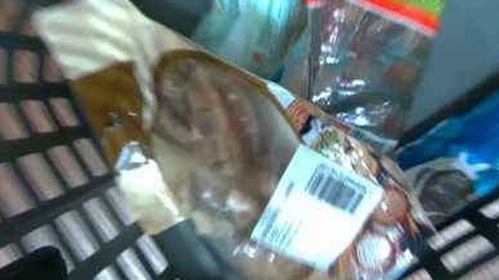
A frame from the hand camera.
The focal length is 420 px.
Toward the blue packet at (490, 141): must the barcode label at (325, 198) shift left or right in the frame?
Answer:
right
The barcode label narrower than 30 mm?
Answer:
No
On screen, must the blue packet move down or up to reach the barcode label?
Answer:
down
